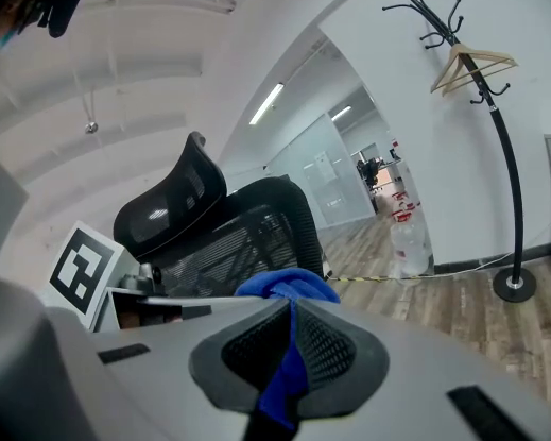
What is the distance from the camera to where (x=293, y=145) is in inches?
144.62

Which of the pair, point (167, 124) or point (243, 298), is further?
point (167, 124)

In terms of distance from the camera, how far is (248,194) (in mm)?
253

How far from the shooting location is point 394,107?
69.8 cm

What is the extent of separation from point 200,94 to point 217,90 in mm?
678

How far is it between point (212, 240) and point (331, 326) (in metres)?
0.260

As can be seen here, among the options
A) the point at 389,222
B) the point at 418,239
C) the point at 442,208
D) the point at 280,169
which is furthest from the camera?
the point at 280,169

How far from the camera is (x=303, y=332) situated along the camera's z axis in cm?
8.8

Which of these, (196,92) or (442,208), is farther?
(196,92)

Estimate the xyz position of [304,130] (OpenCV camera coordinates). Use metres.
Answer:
(0.603, -2.008, 3.249)

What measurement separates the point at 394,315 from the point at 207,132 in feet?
11.097

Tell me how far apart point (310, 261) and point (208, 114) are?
2943mm

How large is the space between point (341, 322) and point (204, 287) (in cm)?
29.5

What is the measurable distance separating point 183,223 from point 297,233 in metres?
0.221

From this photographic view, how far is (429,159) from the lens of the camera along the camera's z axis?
669mm

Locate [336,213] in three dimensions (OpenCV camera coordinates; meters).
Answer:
(1.412, -0.176, 3.584)

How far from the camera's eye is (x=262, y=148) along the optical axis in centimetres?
434.9

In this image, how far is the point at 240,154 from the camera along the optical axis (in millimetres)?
4424

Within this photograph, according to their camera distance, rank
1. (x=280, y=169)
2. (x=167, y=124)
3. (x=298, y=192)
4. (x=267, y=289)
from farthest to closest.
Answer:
(x=280, y=169) → (x=167, y=124) → (x=298, y=192) → (x=267, y=289)

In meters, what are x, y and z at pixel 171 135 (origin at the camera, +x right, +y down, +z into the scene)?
(-2.470, -1.963, 3.228)

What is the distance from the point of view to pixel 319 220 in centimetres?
403.9

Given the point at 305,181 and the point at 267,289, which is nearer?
the point at 267,289

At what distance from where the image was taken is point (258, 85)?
134.3cm
